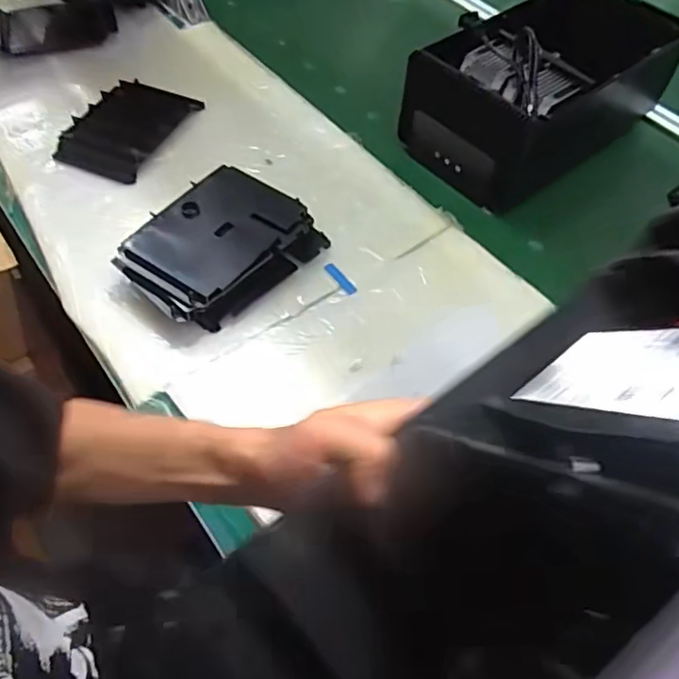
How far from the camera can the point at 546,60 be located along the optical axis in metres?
0.761

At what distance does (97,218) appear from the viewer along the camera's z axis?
728 millimetres

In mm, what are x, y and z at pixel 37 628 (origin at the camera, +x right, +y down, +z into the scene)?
(-170, 163, 334)

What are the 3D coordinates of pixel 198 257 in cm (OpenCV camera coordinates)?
(-14.9, -8.6, 62.9)

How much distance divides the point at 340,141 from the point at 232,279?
1.058 ft

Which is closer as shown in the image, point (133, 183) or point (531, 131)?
point (531, 131)

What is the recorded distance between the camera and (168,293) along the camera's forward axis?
60.6 centimetres

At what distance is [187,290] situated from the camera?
59.9cm

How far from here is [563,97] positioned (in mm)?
724

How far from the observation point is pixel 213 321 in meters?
0.644

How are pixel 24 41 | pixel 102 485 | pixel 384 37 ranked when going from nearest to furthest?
1. pixel 102 485
2. pixel 24 41
3. pixel 384 37

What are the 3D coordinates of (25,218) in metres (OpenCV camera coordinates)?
(-0.383, -0.148, 0.728)

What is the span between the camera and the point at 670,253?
305mm

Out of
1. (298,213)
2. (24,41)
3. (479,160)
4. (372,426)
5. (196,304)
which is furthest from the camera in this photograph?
(24,41)

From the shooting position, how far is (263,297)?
26.14 inches

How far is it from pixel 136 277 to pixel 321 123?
0.388 m

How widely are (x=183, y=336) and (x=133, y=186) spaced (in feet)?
0.822

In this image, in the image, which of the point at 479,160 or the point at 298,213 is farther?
the point at 479,160

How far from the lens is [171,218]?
65.6 cm

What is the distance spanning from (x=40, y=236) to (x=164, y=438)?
456 millimetres

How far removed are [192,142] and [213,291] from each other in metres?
0.325

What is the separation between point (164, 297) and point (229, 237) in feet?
0.319

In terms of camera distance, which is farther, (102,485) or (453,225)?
(453,225)
